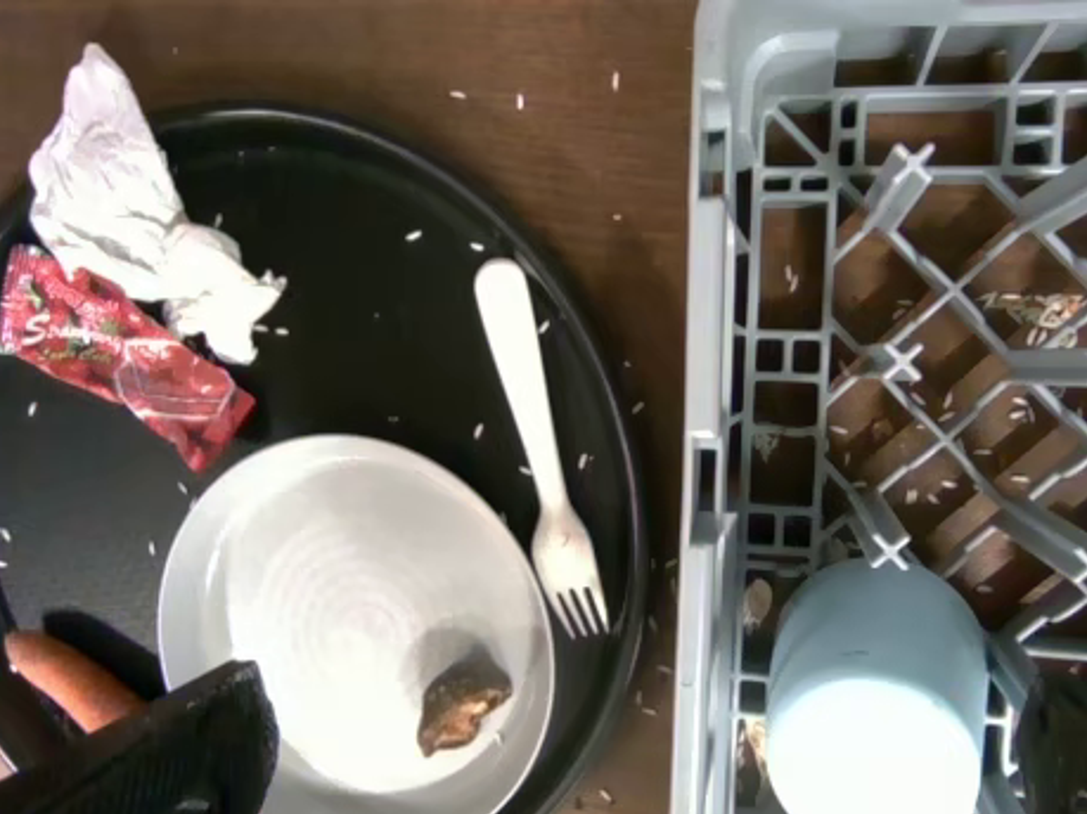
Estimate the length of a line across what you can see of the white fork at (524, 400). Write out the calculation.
Physical size: about 15.9 cm
Endpoints: (490, 260), (582, 634)
Apparent size = sqrt((582 - 490)^2 + (634 - 260)^2) = 385 px
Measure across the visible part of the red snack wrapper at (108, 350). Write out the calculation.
Physical size: about 12.8 cm
Endpoints: (3, 287), (237, 428)
Apparent size = sqrt((237 - 3)^2 + (428 - 287)^2) = 273 px
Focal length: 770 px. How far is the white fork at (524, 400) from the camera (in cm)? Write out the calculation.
Distance = focal length * physical size / apparent size = 770 * 15.9 / 385 = 31.8 cm
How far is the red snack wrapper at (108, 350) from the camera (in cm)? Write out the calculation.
Distance = focal length * physical size / apparent size = 770 * 12.8 / 273 = 36.1 cm
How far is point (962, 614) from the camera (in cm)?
26.3
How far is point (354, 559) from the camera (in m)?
0.343
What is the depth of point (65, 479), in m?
0.370
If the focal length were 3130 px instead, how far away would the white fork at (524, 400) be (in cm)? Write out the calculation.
Distance = focal length * physical size / apparent size = 3130 * 15.9 / 385 = 129.3 cm
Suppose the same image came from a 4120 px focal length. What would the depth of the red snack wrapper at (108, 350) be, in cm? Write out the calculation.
Distance = focal length * physical size / apparent size = 4120 * 12.8 / 273 = 193.2 cm
